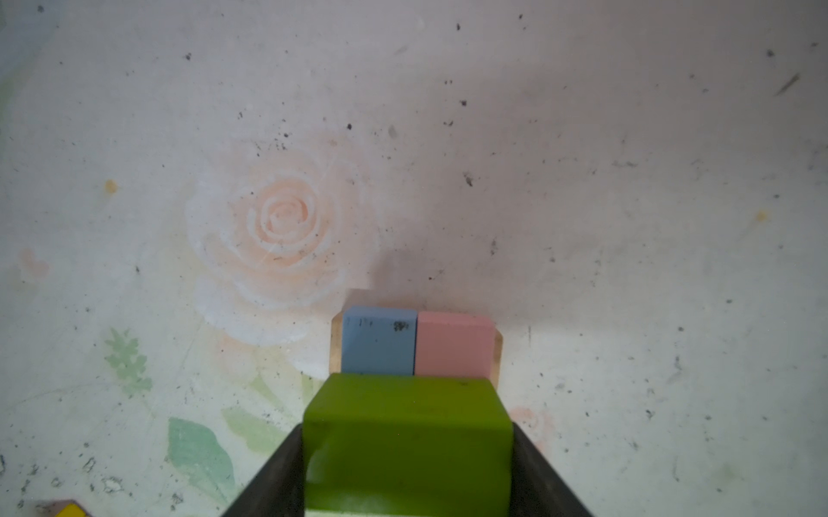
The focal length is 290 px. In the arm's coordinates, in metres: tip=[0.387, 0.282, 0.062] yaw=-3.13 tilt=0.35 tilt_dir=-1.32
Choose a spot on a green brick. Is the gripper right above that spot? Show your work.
Green brick: pixel (403, 466)
Where the gripper would land: (402, 439)
Error right in the image ≈ 0.001 m
Error up in the image ≈ 0.001 m
Image right, in the arm's axes = (cos(yaw), sin(yaw)) = (cos(-3.13), sin(-3.13)) = (-1.000, -0.012)
Image up, in the arm's axes = (-sin(yaw), cos(yaw)) = (0.012, -1.000)
Move = error right · image right + error up · image up = 0.001 · (-1.000, -0.012) + 0.001 · (0.012, -1.000) = (-0.001, -0.001) m
New position = tip + move = (0.387, 0.282) + (-0.001, -0.001) = (0.386, 0.281) m
Length of the move = √((-0.001)² + (-0.001)²) = 0.001 m
Lined up (within 0.02 m)? 0.001 < 0.02, so yes
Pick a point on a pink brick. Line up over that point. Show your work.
Pink brick: pixel (455, 343)
Where the gripper would land: (402, 439)
Error right in the image ≈ 0.018 m
Error up in the image ≈ 0.024 m
Image right, in the arm's axes = (cos(yaw), sin(yaw)) = (cos(-3.13), sin(-3.13)) = (-1.000, -0.012)
Image up, in the arm's axes = (-sin(yaw), cos(yaw)) = (0.012, -1.000)
Move = error right · image right + error up · image up = 0.018 · (-1.000, -0.012) + 0.024 · (0.012, -1.000) = (-0.018, -0.024) m
New position = tip + move = (0.387, 0.282) + (-0.018, -0.024) = (0.369, 0.258) m
Length of the move = √((-0.018)² + (-0.024)²) = 0.030 m
Lined up before moving (within 0.02 m)? 0.030 ≥ 0.02, so no
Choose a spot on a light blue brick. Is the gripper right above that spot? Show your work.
Light blue brick: pixel (379, 340)
Where the gripper would land: (402, 439)
Error right in the image ≈ -0.011 m
Error up in the image ≈ 0.025 m
Image right, in the arm's axes = (cos(yaw), sin(yaw)) = (cos(-3.13), sin(-3.13)) = (-1.000, -0.012)
Image up, in the arm's axes = (-sin(yaw), cos(yaw)) = (0.012, -1.000)
Move = error right · image right + error up · image up = -0.011 · (-1.000, -0.012) + 0.025 · (0.012, -1.000) = (0.011, -0.025) m
New position = tip + move = (0.387, 0.282) + (0.011, -0.025) = (0.398, 0.257) m
Length of the move = √(0.011² + (-0.025)²) = 0.027 m
Lined up (within 0.02 m)? 0.027 ≥ 0.02, so no
